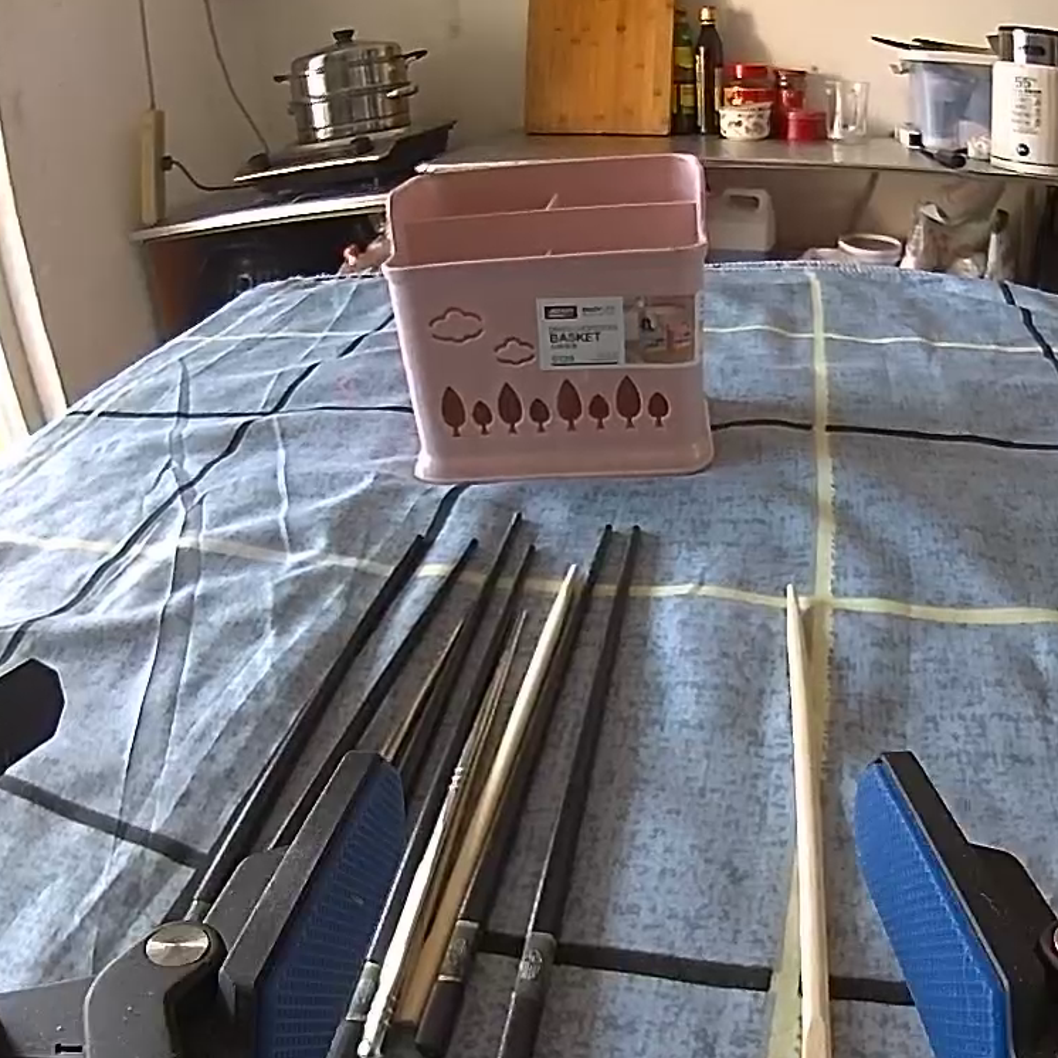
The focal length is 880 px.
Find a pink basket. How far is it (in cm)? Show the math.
Position in the image: (545, 285)
Endpoints: (398, 325), (698, 312)
Span in pixels = √((698 - 398)² + (325 - 312)²) = 300 px
Actual span ≈ 13.8 cm
Distance = focal length · actual span / span in pixels = 880 · 13.8 / 300 = 40.5 cm
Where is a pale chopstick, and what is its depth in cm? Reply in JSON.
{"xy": [797, 650], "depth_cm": 29.4}
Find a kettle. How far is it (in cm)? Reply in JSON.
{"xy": [1041, 118], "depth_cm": 110.8}
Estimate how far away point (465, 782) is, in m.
0.256
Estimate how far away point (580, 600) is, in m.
0.329
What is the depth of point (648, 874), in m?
0.224
